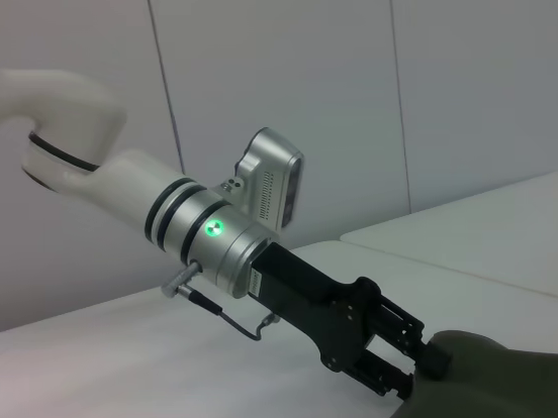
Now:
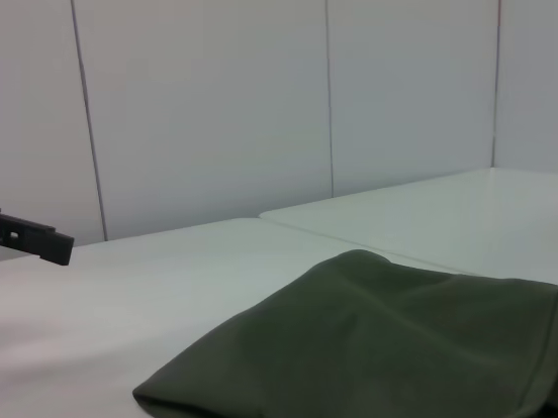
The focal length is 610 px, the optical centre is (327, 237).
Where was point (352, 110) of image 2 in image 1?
[424, 126]
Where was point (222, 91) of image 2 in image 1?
[299, 124]
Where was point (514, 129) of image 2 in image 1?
out of view
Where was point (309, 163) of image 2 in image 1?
[385, 181]
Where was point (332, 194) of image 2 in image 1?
[409, 209]
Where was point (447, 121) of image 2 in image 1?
[523, 126]
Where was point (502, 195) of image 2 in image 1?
out of view
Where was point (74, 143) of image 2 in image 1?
hidden
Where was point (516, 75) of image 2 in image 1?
out of view
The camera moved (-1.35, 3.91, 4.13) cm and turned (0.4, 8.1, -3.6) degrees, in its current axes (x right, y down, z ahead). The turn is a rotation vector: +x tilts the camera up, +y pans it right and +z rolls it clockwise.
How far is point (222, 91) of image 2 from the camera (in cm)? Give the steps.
Same point in image 1: (299, 124)
Lens distortion: small
Corrected for the turn = (299, 124) rotated by (-0.4, -8.1, 3.6) degrees = (219, 122)
Disparity in y = 122 − 91 = 31 px
Pixels from centre = 122 − 237 = -115 px
Depth = (focal length × move down − pixels from centre × move ahead) / disparity = (610 × 3.91 − (-115) × 4.13) / 31 = (2385.1 − (-474.95)) / 31 = 2860.05 / 31 = 92.3 cm
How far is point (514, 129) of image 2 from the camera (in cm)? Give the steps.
Same point in image 1: out of view, so can't triangulate
Depth by eye ≈ 125.4 cm
